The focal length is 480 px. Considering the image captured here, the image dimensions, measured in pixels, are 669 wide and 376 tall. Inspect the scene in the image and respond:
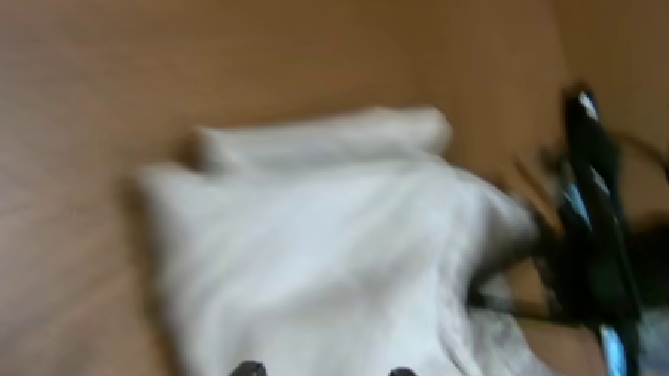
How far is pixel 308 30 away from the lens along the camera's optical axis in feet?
0.984

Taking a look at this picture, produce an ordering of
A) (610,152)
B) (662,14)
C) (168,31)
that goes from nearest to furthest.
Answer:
(168,31) < (610,152) < (662,14)

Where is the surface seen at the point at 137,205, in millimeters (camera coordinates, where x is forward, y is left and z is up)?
(194, 80, -7)

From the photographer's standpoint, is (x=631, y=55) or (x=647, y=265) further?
(x=631, y=55)

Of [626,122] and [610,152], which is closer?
[610,152]

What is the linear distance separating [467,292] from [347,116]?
0.496ft

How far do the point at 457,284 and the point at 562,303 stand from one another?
69 millimetres

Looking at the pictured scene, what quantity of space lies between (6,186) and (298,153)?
0.145m

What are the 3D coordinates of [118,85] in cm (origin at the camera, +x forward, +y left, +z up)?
(19.7, 8.8, 4.2)

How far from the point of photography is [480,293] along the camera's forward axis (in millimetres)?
342

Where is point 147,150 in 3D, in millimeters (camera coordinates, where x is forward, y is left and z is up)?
(202, 78, 15)

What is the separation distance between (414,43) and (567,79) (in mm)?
501

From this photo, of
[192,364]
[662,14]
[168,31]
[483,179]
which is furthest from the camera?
[662,14]

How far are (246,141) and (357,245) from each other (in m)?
0.096

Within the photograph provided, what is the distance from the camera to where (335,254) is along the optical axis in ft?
0.913

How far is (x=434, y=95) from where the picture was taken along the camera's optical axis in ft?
1.364

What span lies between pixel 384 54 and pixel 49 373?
29.4cm

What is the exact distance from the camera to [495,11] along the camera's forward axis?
1.882 ft

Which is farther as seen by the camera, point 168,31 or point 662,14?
point 662,14

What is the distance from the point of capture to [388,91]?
359 mm

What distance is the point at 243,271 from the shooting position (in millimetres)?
228

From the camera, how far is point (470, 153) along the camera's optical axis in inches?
17.82

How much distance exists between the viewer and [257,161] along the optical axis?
0.248m
